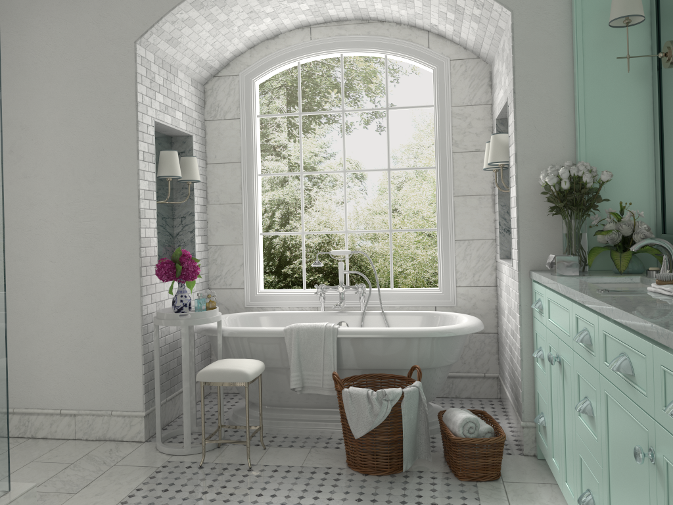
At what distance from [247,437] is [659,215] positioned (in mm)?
2752

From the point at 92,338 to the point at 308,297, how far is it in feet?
5.79

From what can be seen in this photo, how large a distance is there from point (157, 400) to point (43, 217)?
152cm

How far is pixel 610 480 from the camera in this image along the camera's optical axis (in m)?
2.07

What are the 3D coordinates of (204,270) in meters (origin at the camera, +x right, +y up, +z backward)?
(-1.16, -0.37, -5.09)

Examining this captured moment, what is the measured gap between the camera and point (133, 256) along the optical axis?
13.1 ft

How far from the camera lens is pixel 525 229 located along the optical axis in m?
3.59

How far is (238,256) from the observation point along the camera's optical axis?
514 centimetres

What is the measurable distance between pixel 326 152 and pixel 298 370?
6762 mm

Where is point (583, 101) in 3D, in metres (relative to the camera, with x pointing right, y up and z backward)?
(1.48, 0.75, -3.48)

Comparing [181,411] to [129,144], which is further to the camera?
[181,411]

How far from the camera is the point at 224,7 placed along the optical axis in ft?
14.0

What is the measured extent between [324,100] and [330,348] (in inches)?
278

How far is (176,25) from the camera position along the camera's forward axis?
415cm

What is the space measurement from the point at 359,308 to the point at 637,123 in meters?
2.56

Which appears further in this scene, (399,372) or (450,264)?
(450,264)

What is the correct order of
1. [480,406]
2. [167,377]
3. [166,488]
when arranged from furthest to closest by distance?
[480,406]
[167,377]
[166,488]

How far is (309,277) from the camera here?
10250 mm

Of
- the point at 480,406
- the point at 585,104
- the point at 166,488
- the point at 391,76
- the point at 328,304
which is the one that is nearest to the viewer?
the point at 166,488

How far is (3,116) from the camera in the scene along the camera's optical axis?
4168 mm

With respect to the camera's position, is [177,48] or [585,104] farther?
[177,48]

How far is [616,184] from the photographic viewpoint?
3.45 meters

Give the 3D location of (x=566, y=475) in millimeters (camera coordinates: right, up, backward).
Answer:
(1093, -1178, -2771)
